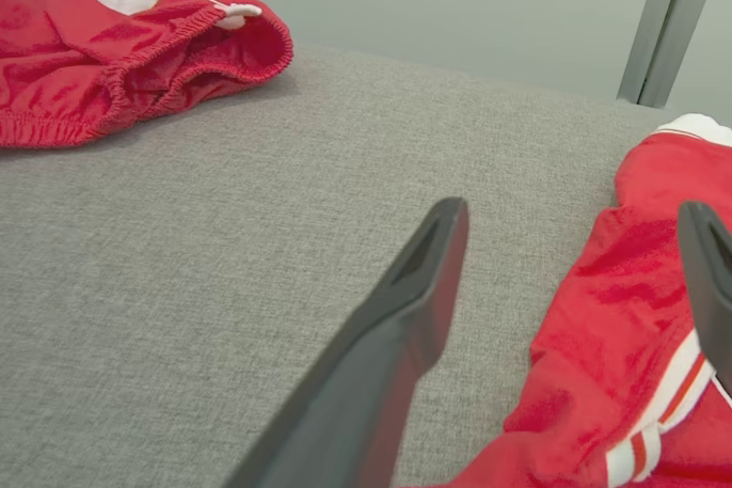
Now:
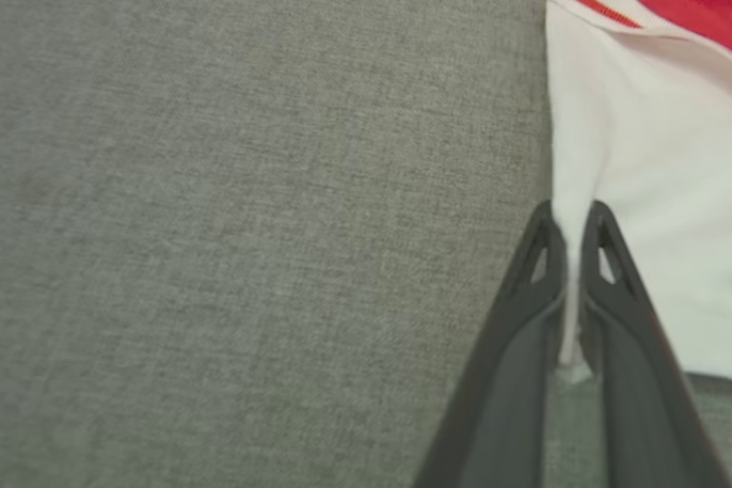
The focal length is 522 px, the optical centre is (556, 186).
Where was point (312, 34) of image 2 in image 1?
[230, 307]
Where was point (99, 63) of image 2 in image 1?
[48, 342]
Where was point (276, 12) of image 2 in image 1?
[203, 289]
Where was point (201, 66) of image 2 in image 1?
[133, 341]
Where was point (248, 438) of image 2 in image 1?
out of view
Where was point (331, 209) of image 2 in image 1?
[228, 463]
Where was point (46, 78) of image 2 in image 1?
[0, 357]
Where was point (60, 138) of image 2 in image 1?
[6, 411]
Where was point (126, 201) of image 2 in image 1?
[55, 466]
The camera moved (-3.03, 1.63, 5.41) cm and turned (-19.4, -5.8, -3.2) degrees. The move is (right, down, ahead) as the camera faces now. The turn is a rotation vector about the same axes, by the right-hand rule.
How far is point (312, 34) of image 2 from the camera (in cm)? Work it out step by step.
Match in image 1: (230, 307)
Lens distortion: small
With the camera's turn undone = (230, 307) rotated by (19.4, 5.8, 3.2) degrees = (302, 110)
Shift in y = 110 - 34 = 76 px
Pixels from centre = 110 - 186 = -76 px
Depth = (focal length * move down - pixels from centre * move ahead) / shift = (522 * 1.63 - (-76) * 5.41) / 76 = (850.86 - (-411.16)) / 76 = 1262.02 / 76 = 16.6 cm
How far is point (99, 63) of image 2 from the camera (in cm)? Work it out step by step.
Match in image 1: (48, 342)
Lens distortion: too large to triangulate
Estimated depth ≈ 14.1 cm
